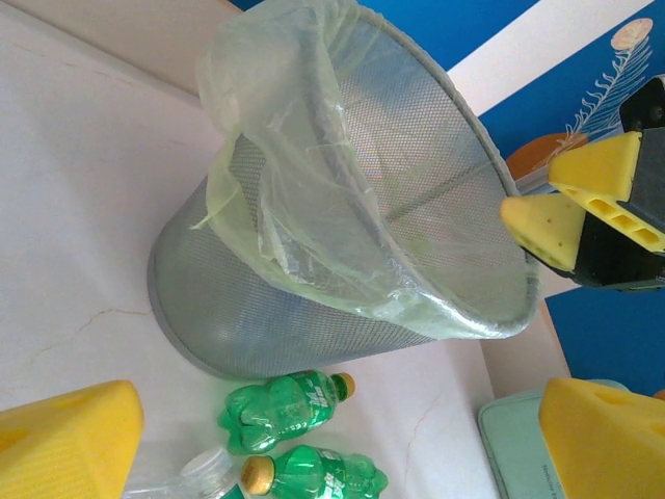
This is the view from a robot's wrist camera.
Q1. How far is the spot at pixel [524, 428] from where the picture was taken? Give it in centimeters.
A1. 64.1

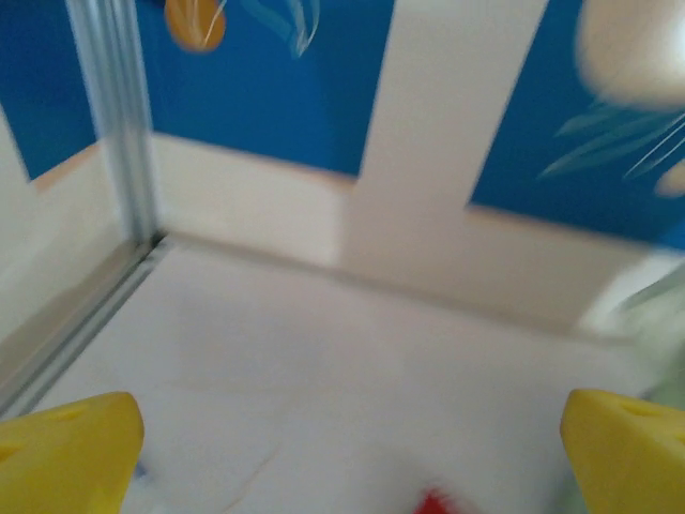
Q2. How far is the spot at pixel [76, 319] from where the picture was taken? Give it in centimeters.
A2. 43.8

